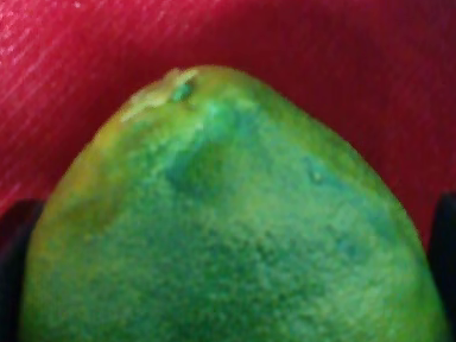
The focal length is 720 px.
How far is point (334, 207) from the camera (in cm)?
8.6
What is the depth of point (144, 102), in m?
0.096
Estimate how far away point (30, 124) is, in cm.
12.8
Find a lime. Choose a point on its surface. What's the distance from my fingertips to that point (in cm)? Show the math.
Where the fingertips would meet: pixel (240, 245), depth ≈ 12.4 cm
Lime: pixel (232, 220), depth ≈ 8.2 cm
Forward = object depth − fingertip depth = 8.2 − 12.4 = -4.2 cm
Right of the fingertips ≈ -0.2 cm
Down from the fingertips ≈ -1.3 cm
Total distance = √(forward² + right² + down²) = √((-4.2)² + (-0.2)² + (-1.3)²) = 4.4 cm
